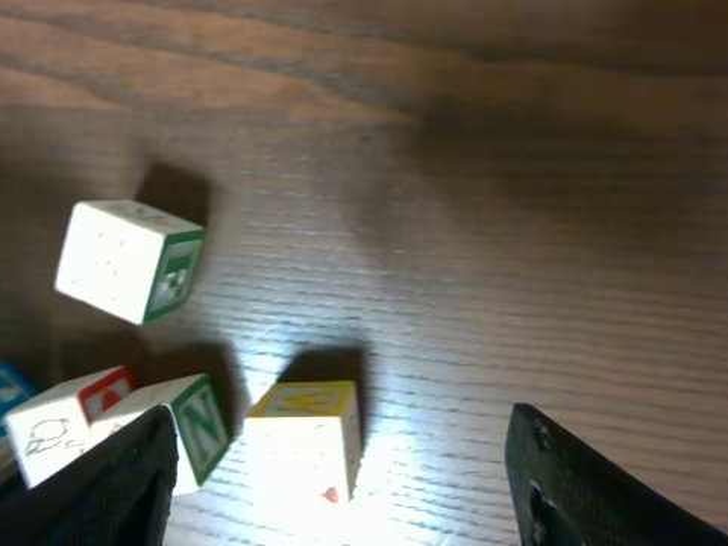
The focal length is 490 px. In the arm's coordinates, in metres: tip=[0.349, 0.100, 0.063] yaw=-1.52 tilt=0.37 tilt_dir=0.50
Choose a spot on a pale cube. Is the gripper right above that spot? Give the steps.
Pale cube: at (50, 423)
Going straight down, the gripper lands at: (371, 352)
Error right in the picture ≈ -0.103 m
Error up in the picture ≈ -0.022 m
Picture right, in the arm's axes = (cos(yaw), sin(yaw)) = (cos(-1.52), sin(-1.52)) = (0.051, -0.999)
Picture up, in the arm's axes = (-sin(yaw), cos(yaw)) = (0.999, 0.051)
Move = error right * picture right + error up * picture up = -0.103 * (0.051, -0.999) + (-0.022) * (0.999, 0.051) = (-0.027, 0.102) m
Goal = tip + move = (0.349, 0.100) + (-0.027, 0.102) = (0.322, 0.202) m
Length of the move = sqrt((-0.027)^2 + 0.102^2) = 0.106 m
Lined up (within 0.02 m)? 0.106 >= 0.02, so no
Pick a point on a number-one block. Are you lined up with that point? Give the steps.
Number-one block: at (131, 249)
Going straight down, the gripper lands at: (371, 352)
Error right in the picture ≈ -0.068 m
Error up in the picture ≈ 0.037 m
Picture right, in the arm's axes = (cos(yaw), sin(yaw)) = (cos(-1.52), sin(-1.52)) = (0.051, -0.999)
Picture up, in the arm's axes = (-sin(yaw), cos(yaw)) = (0.999, 0.051)
Move = error right * picture right + error up * picture up = -0.068 * (0.051, -0.999) + 0.037 * (0.999, 0.051) = (0.033, 0.070) m
Goal = tip + move = (0.349, 0.100) + (0.033, 0.070) = (0.382, 0.170) m
Length of the move = sqrt(0.033^2 + 0.070^2) = 0.077 m
Lined up (within 0.02 m)? 0.077 >= 0.02, so no
